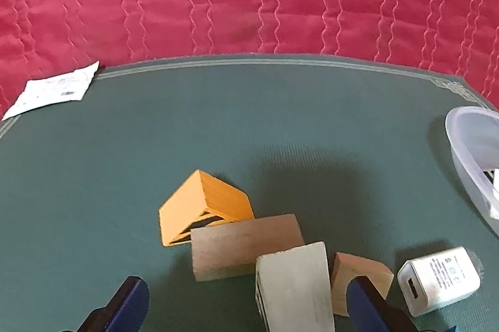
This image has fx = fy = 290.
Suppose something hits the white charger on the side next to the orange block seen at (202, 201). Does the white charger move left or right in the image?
Right
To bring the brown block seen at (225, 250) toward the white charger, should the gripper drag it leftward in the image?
No
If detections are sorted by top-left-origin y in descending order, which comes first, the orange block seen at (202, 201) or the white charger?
The white charger
